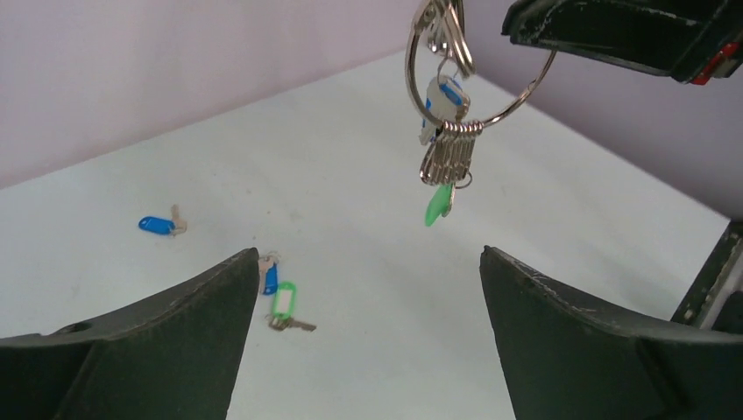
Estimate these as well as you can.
Input: Is the blue-tagged key at <270, 278> inside a full-height crop that spans from the image's right edge to the gripper?
Output: no
Input: Which of the gripper's sides, right or left, faces the blue-tagged key at <270, 278> from the wrist camera's view?
Output: left
Input: If the green-tagged key at <282, 302> were slid left in the camera's view with the gripper held still, would the two get closer?
Output: no
